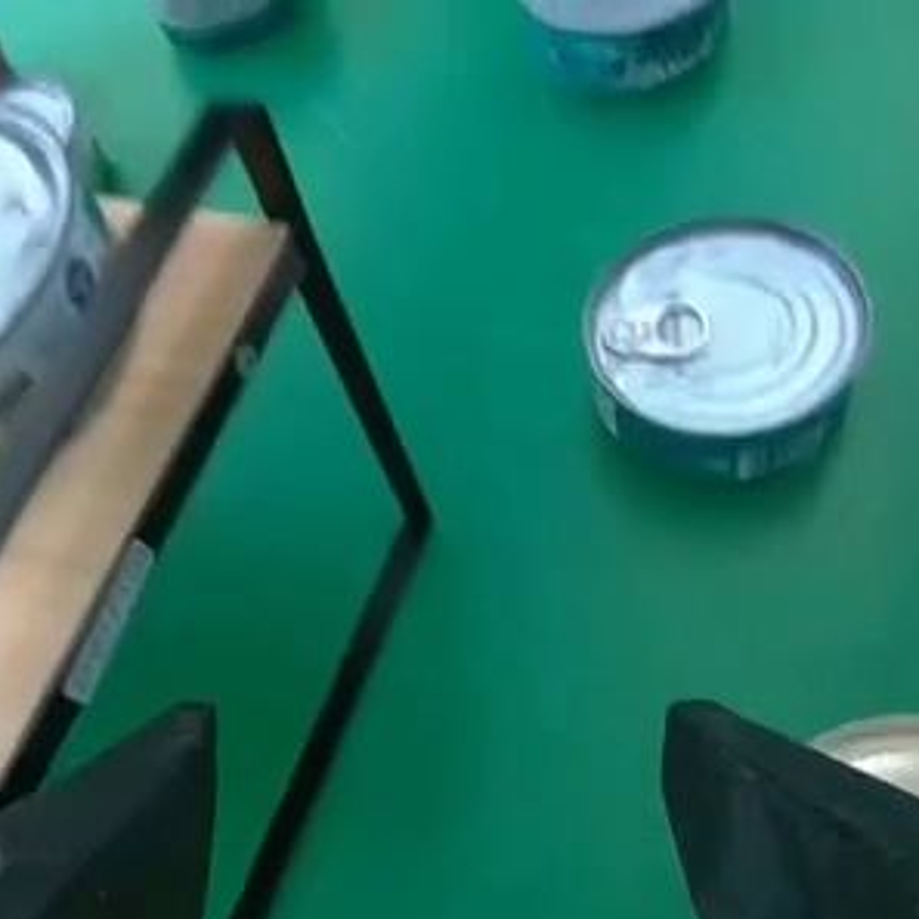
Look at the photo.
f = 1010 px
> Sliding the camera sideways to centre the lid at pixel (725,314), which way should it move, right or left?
Right.
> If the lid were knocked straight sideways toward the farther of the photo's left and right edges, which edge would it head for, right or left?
Left.
